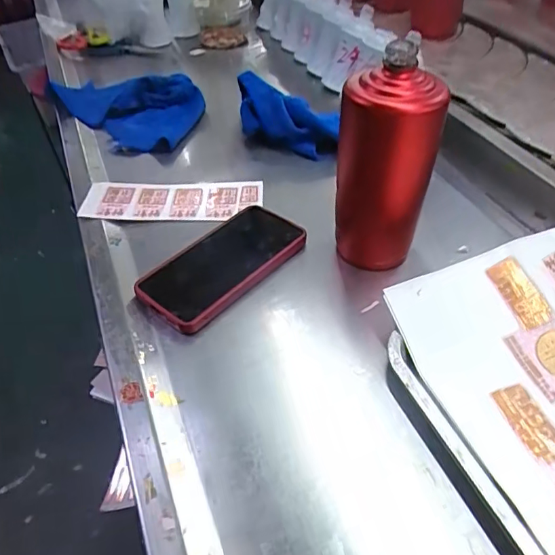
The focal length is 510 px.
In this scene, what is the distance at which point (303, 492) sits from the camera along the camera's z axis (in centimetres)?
34.2

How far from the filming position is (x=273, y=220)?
529 millimetres

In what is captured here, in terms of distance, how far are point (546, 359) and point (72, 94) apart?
72.1 cm

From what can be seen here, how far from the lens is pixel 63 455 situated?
1118 mm

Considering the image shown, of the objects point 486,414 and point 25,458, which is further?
point 25,458

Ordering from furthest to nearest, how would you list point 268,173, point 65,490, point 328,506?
point 65,490, point 268,173, point 328,506

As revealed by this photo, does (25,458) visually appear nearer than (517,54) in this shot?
No

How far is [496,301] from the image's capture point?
0.429 metres

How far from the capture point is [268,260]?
48.9 centimetres

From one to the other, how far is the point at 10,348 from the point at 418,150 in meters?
1.293

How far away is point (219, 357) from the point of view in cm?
42.9

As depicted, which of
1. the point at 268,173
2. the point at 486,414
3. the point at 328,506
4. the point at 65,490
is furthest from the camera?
the point at 65,490

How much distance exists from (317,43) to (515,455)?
75.6 cm

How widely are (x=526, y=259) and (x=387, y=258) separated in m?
0.123

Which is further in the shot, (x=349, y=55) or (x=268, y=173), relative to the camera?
(x=349, y=55)

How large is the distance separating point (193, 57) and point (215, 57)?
0.046 m

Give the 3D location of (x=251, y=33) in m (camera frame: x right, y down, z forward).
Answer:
(-0.057, -0.535, 1.109)

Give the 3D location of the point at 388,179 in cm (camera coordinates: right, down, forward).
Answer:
(9.6, -8.5, 43.8)

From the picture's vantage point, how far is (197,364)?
0.424 m

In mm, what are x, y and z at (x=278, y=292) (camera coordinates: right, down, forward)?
(1, 14, 472)

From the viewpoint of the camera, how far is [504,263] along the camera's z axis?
1.445 ft

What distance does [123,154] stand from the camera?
2.198 ft

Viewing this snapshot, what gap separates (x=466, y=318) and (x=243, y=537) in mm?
241
